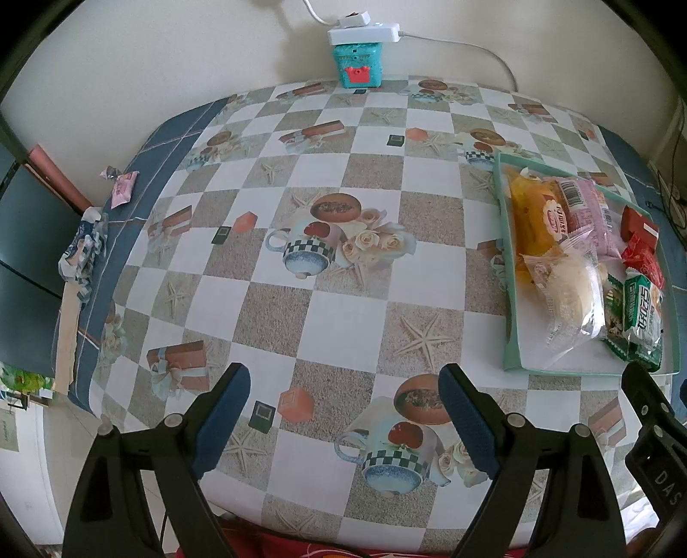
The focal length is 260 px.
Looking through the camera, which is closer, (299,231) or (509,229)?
(509,229)

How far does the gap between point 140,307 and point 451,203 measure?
1.238 feet

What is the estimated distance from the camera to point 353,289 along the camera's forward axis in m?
0.22

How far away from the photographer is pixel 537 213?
0.538 feet

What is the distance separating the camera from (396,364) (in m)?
0.19

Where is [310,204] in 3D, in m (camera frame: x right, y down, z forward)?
(-0.034, -0.094, 0.264)

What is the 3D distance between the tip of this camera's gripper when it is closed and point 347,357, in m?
0.07

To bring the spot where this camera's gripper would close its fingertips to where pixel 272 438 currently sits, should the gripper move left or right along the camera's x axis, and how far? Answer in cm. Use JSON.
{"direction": "left", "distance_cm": 5.5}

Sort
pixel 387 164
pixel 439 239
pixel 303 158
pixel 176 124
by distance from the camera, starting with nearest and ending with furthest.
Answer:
1. pixel 439 239
2. pixel 387 164
3. pixel 303 158
4. pixel 176 124

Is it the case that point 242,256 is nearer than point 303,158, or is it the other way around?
point 242,256

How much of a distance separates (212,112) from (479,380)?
0.66 metres

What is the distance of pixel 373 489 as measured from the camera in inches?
6.16

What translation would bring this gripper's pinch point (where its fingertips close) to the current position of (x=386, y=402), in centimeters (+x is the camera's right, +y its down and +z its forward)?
(3.3, 4.5, 5.3)

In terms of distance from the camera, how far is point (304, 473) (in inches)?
6.61

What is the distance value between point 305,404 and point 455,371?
13.2 cm

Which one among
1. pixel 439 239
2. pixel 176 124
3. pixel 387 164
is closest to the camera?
pixel 439 239

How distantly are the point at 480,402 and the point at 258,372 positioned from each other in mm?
178

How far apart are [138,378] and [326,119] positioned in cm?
42.4

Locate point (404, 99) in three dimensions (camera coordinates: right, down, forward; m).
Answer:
(0.097, -0.306, 0.321)

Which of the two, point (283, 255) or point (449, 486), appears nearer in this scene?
point (449, 486)

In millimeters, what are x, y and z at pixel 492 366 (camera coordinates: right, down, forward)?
(118, 56, 178)

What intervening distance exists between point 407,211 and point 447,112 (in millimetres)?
214

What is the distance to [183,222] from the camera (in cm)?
29.3

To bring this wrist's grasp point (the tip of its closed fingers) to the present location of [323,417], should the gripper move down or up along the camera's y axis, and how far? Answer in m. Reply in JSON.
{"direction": "down", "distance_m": 0.058}

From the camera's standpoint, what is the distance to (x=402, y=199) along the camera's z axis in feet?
0.81

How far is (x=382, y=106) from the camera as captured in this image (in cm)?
31.9

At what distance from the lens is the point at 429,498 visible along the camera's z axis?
0.479ft
